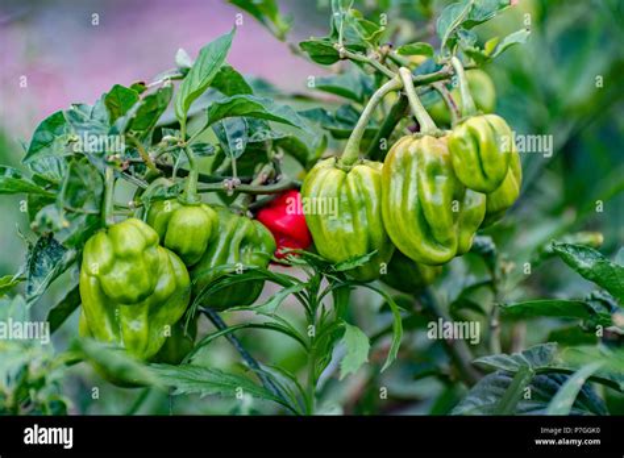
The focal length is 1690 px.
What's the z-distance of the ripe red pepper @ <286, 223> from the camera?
73.3cm

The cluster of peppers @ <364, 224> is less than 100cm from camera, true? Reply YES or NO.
YES

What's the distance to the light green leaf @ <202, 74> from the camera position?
69.6cm

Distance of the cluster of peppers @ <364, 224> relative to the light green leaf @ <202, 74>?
9.1cm

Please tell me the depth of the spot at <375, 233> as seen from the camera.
70.4cm

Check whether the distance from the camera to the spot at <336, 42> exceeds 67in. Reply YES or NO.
NO

